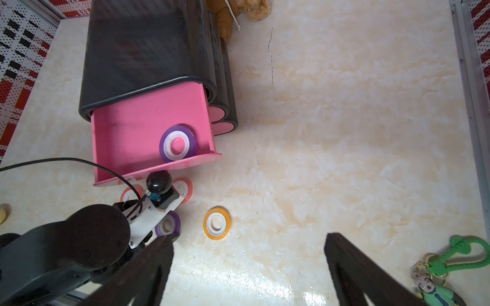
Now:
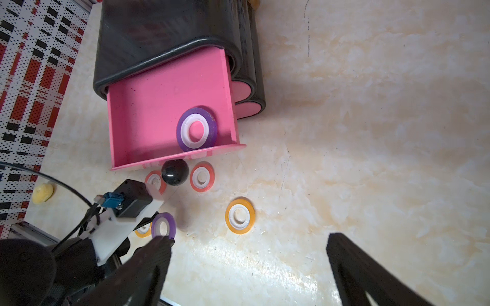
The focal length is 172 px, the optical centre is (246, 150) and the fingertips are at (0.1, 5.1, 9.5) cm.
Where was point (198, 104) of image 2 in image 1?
[179, 122]
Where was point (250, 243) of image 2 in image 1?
[227, 247]
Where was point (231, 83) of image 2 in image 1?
[208, 106]
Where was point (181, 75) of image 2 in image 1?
[164, 99]
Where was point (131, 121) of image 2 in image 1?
[113, 139]
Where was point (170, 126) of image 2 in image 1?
[152, 141]
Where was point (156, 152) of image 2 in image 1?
[139, 165]
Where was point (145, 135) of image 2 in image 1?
[128, 150]
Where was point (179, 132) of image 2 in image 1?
[162, 146]
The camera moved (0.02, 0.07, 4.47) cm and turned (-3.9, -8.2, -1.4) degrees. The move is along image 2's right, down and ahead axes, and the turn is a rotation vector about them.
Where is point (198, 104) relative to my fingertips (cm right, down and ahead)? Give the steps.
Same point in image 1: (179, 122)
Lens distortion: small
Without the rotation = (179, 122) rotated by (3.9, 8.2, 1.4) degrees = (206, 110)
Disparity in x = 206 - 198 = 8 px, too small to triangulate
Depth by eye ≈ 22.4 cm
Right of the camera ≈ -6.2 cm
Down from the camera ≈ -5.6 cm
Offset = (right, down, depth) - fingertips = (-6.2, -5.6, 22.4) - (0.1, 5.1, 9.5) = (-6.3, -10.7, 12.9) cm
If I closed now, would that point be between the fingertips? no
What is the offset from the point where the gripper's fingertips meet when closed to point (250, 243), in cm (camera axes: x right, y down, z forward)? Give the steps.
Same point in image 1: (227, 247)
Lens distortion: small
Without the rotation = (227, 247) rotated by (3.9, 8.2, 1.4) degrees = (250, 231)
Disparity in y = 231 - 243 = -12 px
Pixels from centre = 231 - 150 = 81 px
Depth = (focal length * move down - pixels from centre * move ahead) / disparity = (172 * 0.07 - 81 * 4.47) / (-12) = (12.04 - 362.07) / (-12) = -350.03 / (-12) = 29.2 cm
Right of the camera ≈ 0.7 cm
Down from the camera ≈ 14.7 cm
Offset = (right, down, depth) - fingertips = (0.7, 14.7, 29.2) - (0.1, 5.1, 9.5) = (0.6, 9.6, 19.7) cm
If I closed now, would that point be between the fingertips? no
